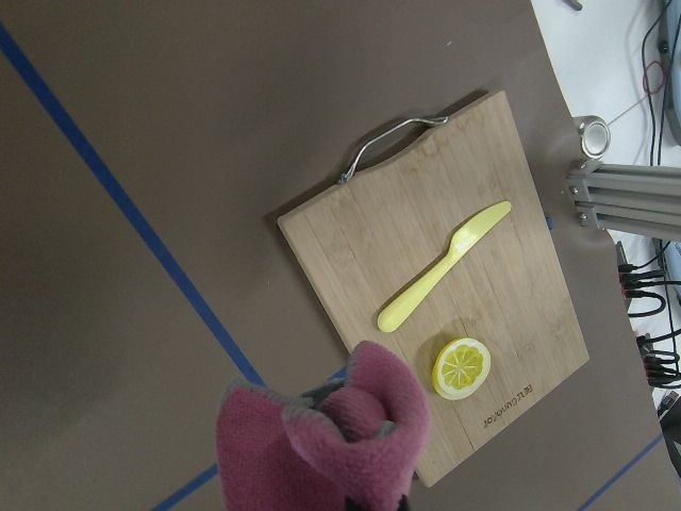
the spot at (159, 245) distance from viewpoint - 37 centimeters
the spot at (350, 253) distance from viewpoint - 42 centimeters
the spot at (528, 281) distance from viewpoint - 51 centimeters
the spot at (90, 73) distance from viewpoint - 33 centimeters
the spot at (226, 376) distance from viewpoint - 42 centimeters
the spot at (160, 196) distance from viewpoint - 37 centimeters
